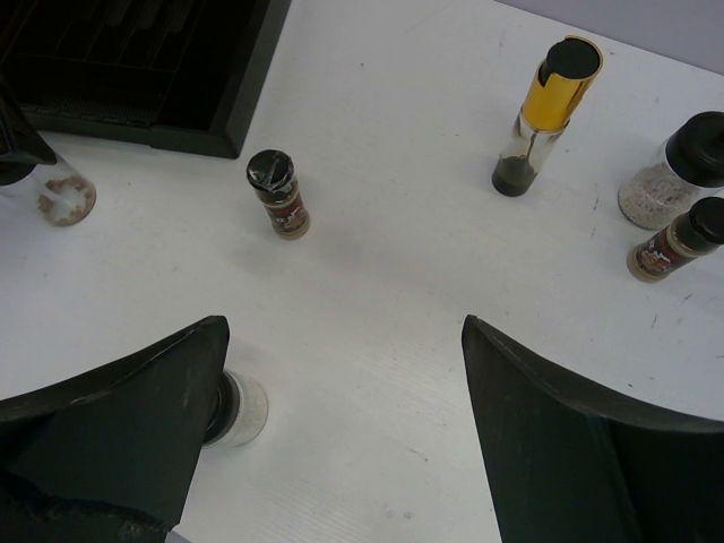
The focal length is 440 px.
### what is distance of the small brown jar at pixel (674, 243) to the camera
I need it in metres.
0.376 m.

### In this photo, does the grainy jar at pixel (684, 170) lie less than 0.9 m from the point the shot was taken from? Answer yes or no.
Yes.

